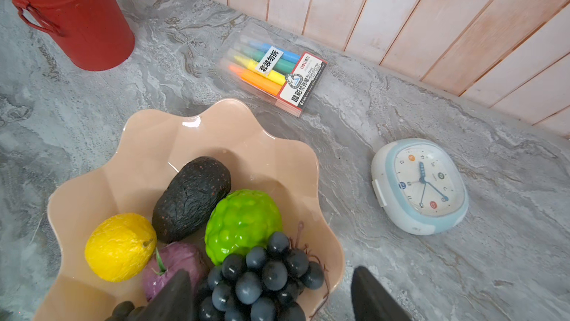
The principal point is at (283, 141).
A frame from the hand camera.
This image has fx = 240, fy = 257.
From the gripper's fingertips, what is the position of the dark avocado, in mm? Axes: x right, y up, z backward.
-63, 13, -135
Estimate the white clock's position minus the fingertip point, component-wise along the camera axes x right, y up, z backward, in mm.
170, 12, -185
